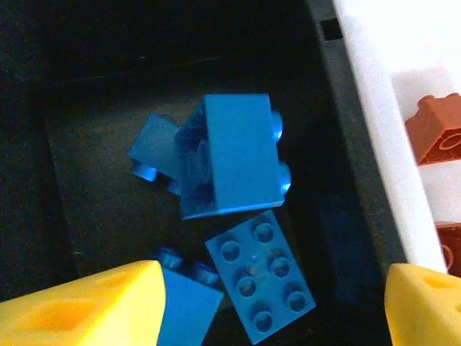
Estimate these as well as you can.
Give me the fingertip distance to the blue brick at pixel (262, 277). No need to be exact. 7 cm
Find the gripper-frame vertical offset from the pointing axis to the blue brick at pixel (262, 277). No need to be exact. down by 5 cm
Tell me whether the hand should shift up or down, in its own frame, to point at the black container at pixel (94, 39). up
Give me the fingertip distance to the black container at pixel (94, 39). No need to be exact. 10 cm
